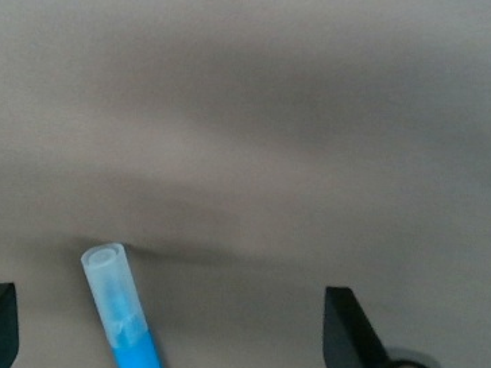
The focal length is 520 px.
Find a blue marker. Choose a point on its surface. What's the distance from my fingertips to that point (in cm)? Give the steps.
Where the fingertips would meet: pixel (176, 299), depth ≈ 16.4 cm
Blue marker: pixel (128, 357), depth ≈ 18.7 cm
Forward = object depth − fingertip depth = 18.7 − 16.4 = 2.3 cm
Right of the fingertips ≈ -1.9 cm
Down from the fingertips ≈ 2.9 cm
Distance = √(forward² + right² + down²) = √(2.3² + (-1.9)² + 2.9²) = 4.2 cm
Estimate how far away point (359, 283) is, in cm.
18.9
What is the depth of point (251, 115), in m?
0.17
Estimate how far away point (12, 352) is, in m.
0.15
